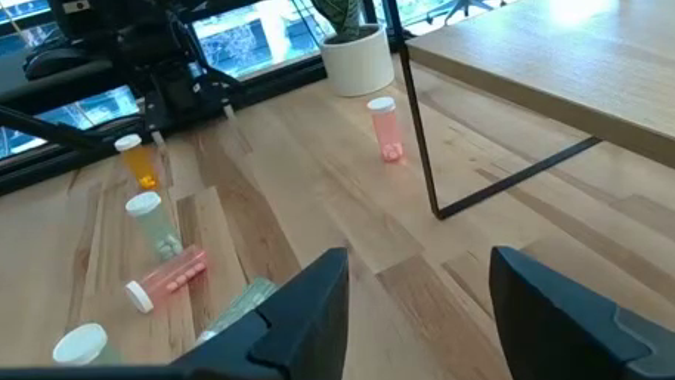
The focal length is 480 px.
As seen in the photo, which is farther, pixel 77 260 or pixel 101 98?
pixel 101 98

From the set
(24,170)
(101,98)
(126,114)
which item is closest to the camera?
(24,170)

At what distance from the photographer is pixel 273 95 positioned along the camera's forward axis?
29.98 inches

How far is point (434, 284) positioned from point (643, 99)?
0.618 feet

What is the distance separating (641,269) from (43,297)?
18.93 inches

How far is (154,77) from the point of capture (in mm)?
699

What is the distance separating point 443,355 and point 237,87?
1.901 ft

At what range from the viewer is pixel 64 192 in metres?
0.642

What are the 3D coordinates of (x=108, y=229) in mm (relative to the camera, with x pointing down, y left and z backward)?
(42, 238, -523)

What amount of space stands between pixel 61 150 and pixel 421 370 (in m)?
0.646

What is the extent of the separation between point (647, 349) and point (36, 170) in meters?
0.785

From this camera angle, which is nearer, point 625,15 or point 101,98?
point 625,15

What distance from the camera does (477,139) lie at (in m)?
0.479

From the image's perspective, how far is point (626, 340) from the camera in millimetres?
60

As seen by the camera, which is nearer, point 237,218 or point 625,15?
point 625,15

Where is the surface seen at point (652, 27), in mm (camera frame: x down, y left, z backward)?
(-87, -168, -238)

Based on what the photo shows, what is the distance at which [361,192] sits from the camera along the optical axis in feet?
1.480

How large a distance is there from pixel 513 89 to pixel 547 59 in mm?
30

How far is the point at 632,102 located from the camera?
174 mm

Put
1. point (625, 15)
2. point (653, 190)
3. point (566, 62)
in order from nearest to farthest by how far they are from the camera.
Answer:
point (566, 62), point (625, 15), point (653, 190)

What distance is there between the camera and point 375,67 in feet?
2.151

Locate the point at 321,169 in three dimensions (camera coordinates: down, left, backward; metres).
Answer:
(-0.022, 0.016, -0.512)

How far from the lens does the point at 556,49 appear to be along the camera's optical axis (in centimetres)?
24.0
